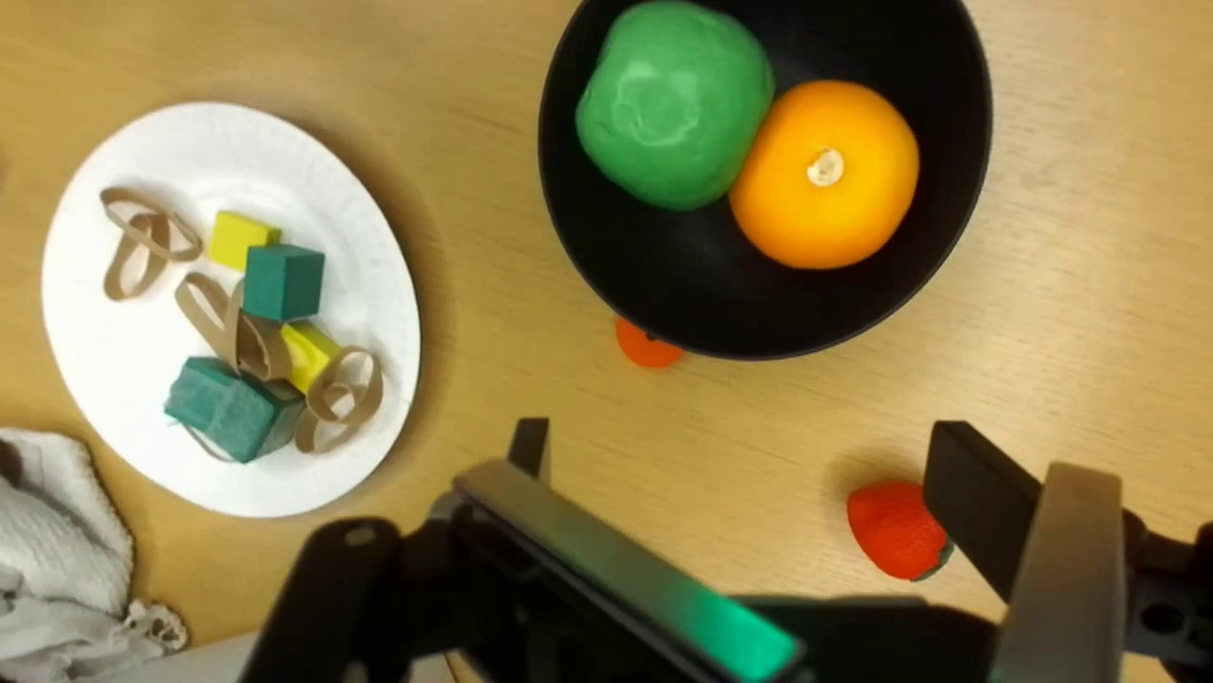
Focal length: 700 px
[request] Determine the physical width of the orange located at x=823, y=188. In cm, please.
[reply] Something like 6.6 cm.
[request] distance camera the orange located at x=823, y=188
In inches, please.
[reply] I'd say 10.6 in.
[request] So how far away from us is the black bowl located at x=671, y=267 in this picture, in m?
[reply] I'd estimate 0.339 m.
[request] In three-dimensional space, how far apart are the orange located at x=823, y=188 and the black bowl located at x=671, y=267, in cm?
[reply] About 8.9 cm.
